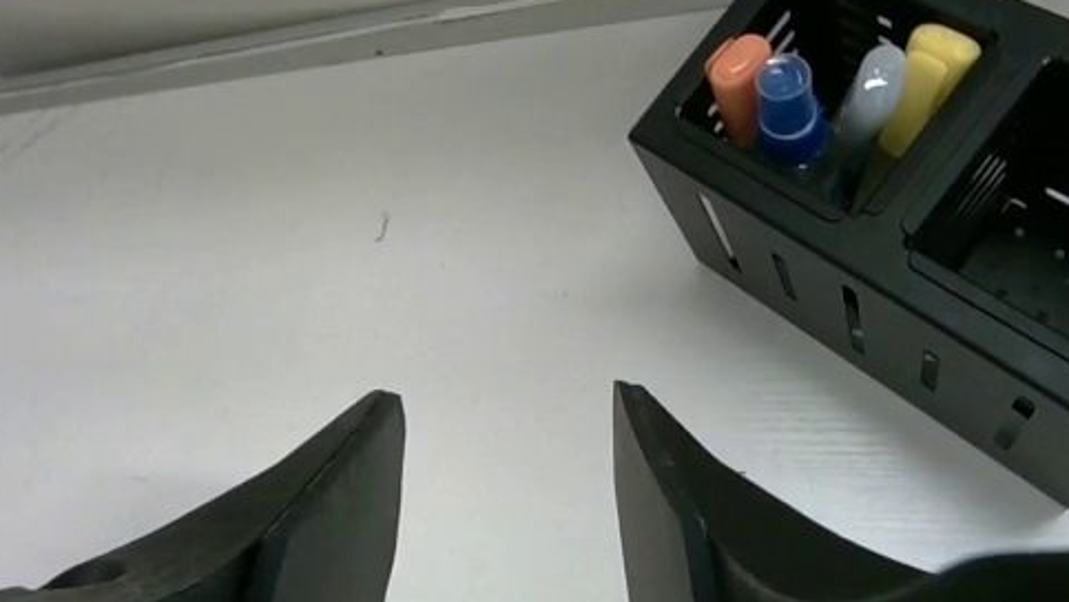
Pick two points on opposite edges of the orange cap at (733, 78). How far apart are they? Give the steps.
Actual size ≈ 3.3 cm
Edge pixels: (724, 128), (743, 33)
Size in pixels = √((743 − 724)² + (128 − 33)²) = 97 px
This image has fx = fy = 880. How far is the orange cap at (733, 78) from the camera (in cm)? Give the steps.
Distance = focal length × actual size / size in pixels = 880 × 3.3 / 97 = 29.9 cm
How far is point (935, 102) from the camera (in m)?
0.286
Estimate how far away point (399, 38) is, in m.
0.565
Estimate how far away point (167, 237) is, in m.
0.570
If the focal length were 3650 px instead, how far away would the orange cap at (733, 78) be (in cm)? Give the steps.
Distance = focal length × actual size / size in pixels = 3650 × 3.3 / 97 = 124.2 cm
